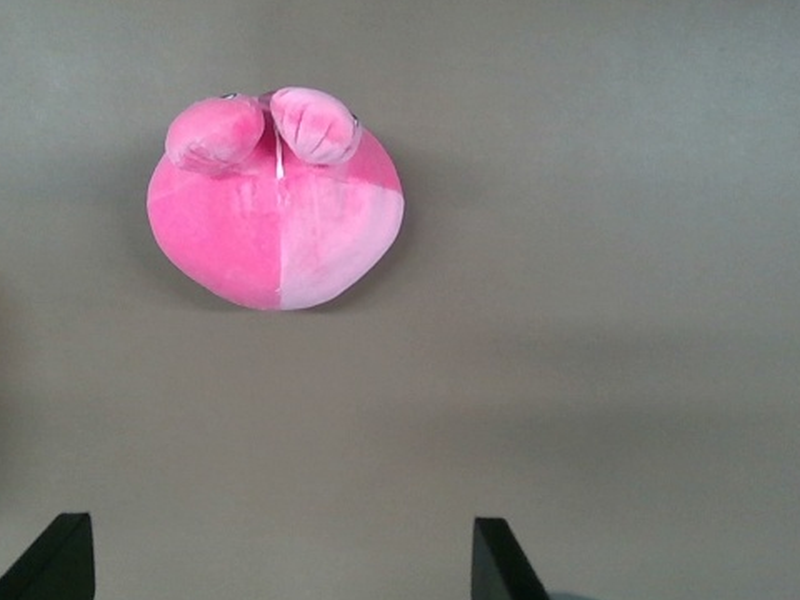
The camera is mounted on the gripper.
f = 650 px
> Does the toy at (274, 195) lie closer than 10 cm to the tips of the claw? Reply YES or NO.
NO
